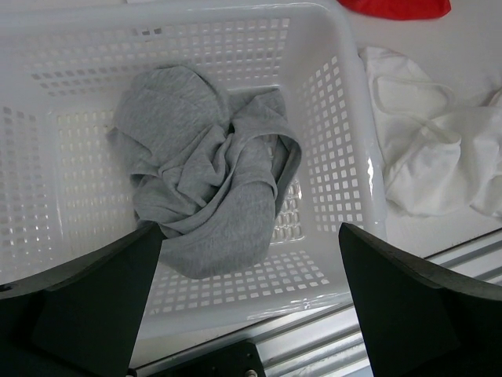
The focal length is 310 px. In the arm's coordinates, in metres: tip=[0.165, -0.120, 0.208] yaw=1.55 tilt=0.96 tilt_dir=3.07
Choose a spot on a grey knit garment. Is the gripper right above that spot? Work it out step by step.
Grey knit garment: at (194, 145)
Going straight down, the gripper lands at: (241, 222)
Offset right in the image ≈ -0.040 m
Offset up in the image ≈ 0.065 m
Image right, in the arm's axes = (cos(yaw), sin(yaw)) = (cos(1.55), sin(1.55)) = (0.021, 1.000)
Image up, in the arm's axes = (-sin(yaw), cos(yaw)) = (-1.000, 0.021)
Move = offset right × image right + offset up × image up = -0.040 × (0.021, 1.000) + 0.065 × (-1.000, 0.021) = (-0.066, -0.039) m
Goal = tip + move = (0.165, -0.120) + (-0.066, -0.039) = (0.099, -0.159) m
Length of the move = √((-0.066)² + (-0.039)²) = 0.077 m
Lined up (within 0.02 m)? 0.077 ≥ 0.02, so no
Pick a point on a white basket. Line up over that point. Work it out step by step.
White basket: at (68, 63)
Going straight down, the gripper lands at: (241, 222)
Offset right in the image ≈ -0.161 m
Offset up in the image ≈ 0.148 m
Image right, in the arm's axes = (cos(yaw), sin(yaw)) = (cos(1.55), sin(1.55)) = (0.021, 1.000)
Image up, in the arm's axes = (-sin(yaw), cos(yaw)) = (-1.000, 0.021)
Move = offset right × image right + offset up × image up = -0.161 × (0.021, 1.000) + 0.148 × (-1.000, 0.021) = (-0.151, -0.158) m
Goal = tip + move = (0.165, -0.120) + (-0.151, -0.158) = (0.014, -0.278) m
Length of the move = √((-0.151)² + (-0.158)²) = 0.219 m
Lined up already (within 0.02 m)? 0.219 ≥ 0.02, so no
